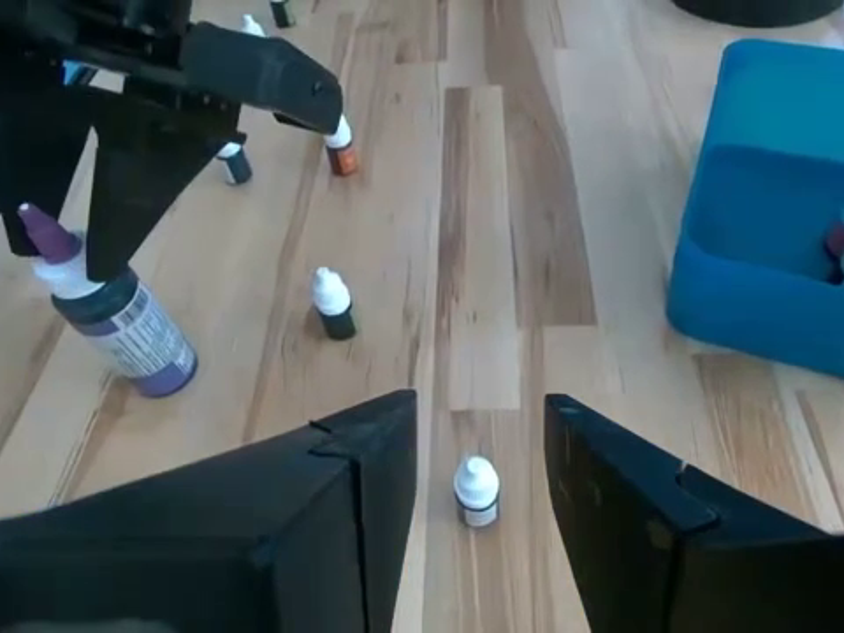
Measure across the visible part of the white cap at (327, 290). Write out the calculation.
Real size: about 2.5 cm
Edge pixels: (317, 269), (339, 313)
Apparent size = sqrt((339 - 317)^2 + (313 - 269)^2) = 49 px
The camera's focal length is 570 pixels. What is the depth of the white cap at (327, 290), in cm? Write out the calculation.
Distance from the camera = focal length * real size / apparent size = 570 * 2.5 / 49 = 29.1 cm
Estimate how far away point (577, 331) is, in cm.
30.1
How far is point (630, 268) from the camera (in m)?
0.324
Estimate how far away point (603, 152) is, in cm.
38.6
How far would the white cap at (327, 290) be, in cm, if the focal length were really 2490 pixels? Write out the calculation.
Distance from the camera = focal length * real size / apparent size = 2490 * 2.5 / 49 = 127.0 cm
